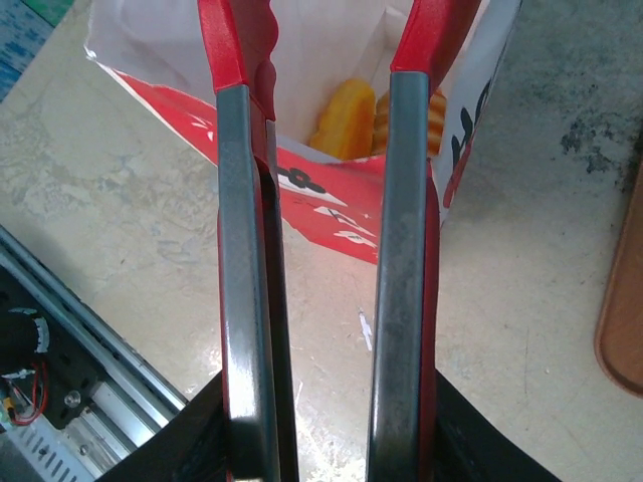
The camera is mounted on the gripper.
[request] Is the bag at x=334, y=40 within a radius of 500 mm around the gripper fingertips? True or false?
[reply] True.
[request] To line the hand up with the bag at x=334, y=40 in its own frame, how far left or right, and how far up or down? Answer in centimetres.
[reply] 0.4 to the right, then 6.9 up
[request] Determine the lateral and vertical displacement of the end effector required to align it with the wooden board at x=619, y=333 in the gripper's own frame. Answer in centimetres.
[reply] 22.3 to the right, then 12.9 down
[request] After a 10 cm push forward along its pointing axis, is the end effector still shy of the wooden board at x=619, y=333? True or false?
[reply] True.
